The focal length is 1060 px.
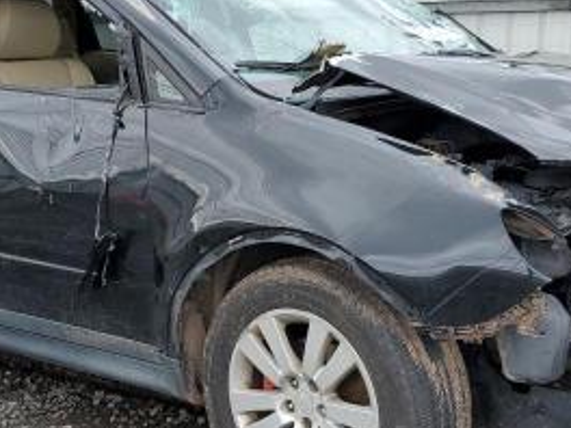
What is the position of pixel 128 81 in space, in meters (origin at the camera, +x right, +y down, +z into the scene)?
(-0.50, -0.42, 3.34)

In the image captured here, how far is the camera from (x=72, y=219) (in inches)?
134

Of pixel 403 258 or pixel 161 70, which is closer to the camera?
pixel 403 258

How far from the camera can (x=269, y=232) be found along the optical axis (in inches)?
117

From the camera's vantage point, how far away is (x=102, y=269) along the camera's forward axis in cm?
336

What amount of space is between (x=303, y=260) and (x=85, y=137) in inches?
34.5

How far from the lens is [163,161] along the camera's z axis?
3.20 metres

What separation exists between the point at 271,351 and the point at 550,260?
821mm

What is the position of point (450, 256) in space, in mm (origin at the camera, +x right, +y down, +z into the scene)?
(419, 108, 2704)

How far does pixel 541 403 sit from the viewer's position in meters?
2.91

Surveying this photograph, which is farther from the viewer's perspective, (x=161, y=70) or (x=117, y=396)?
(x=117, y=396)

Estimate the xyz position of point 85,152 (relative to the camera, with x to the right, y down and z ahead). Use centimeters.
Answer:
(-64, -20, 337)

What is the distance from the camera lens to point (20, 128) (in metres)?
3.53

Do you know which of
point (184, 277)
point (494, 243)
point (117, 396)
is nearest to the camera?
point (494, 243)

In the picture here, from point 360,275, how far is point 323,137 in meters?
0.43

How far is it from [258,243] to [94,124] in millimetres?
750

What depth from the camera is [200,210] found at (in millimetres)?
3110

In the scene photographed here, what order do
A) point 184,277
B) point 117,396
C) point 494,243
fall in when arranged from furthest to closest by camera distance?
point 117,396, point 184,277, point 494,243

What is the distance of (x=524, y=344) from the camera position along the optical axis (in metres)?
2.80

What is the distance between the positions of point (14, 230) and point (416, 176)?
4.88 ft

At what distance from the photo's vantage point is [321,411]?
2.97 m

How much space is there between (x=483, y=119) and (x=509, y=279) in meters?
0.50
